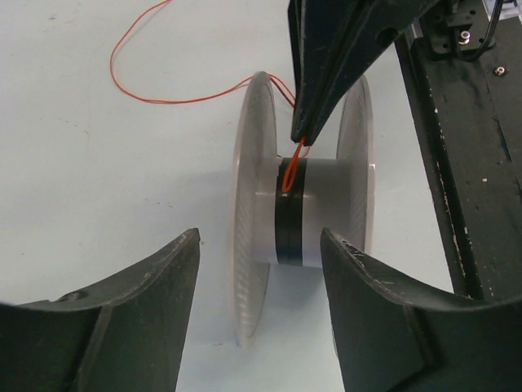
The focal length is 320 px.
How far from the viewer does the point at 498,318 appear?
4.2cm

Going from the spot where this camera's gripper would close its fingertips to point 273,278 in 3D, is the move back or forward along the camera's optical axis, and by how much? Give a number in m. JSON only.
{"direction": "forward", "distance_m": 0.178}

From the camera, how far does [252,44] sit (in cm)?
41.2

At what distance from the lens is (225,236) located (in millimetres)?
347

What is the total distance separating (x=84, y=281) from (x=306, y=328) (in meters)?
0.248

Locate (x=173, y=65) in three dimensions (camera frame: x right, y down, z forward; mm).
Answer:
(-119, -175, 418)

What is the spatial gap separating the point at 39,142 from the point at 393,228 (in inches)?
17.56

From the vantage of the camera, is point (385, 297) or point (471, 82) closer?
point (385, 297)

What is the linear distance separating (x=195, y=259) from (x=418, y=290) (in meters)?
0.090

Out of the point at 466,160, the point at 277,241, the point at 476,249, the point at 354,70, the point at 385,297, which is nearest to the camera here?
the point at 385,297

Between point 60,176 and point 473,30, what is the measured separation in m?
0.527

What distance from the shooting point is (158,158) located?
38.3 cm

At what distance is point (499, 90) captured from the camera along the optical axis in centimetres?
34.9

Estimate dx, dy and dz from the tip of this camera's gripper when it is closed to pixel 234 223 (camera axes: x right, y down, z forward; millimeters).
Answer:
(-13, -5, 13)

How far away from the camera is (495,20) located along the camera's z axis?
36.2 cm

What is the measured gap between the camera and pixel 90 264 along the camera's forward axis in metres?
0.357

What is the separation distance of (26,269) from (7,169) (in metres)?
0.137

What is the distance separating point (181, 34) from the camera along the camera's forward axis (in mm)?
431

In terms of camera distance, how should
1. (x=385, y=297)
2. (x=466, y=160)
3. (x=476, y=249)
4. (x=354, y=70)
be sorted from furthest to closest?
(x=466, y=160) > (x=476, y=249) > (x=354, y=70) > (x=385, y=297)

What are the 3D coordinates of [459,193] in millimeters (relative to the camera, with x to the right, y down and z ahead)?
(203, -6, 328)

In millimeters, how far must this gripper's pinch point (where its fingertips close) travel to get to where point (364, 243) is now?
57

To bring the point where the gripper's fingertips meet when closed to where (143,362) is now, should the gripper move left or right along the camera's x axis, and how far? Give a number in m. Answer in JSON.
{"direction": "left", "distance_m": 0.029}

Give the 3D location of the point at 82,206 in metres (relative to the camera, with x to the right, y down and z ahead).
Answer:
(-0.216, 0.010, 0.378)

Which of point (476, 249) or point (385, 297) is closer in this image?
point (385, 297)

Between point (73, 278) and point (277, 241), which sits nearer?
point (277, 241)

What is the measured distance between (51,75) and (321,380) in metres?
0.509

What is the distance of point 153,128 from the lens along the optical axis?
0.395m
